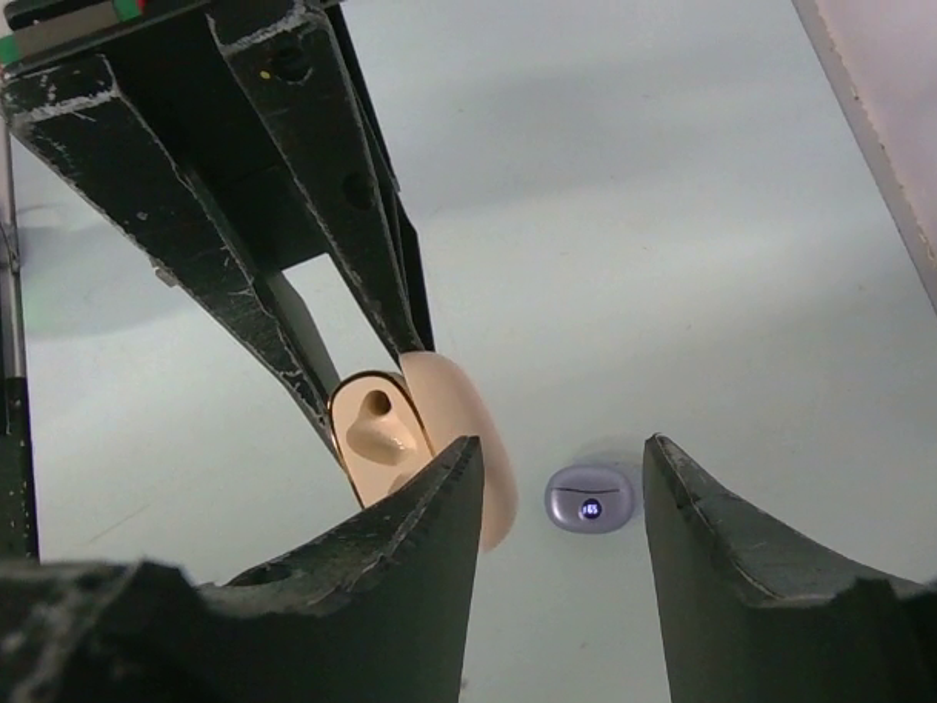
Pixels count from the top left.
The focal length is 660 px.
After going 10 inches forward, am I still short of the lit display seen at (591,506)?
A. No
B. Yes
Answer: A
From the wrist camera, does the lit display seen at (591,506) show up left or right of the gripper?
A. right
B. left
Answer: A
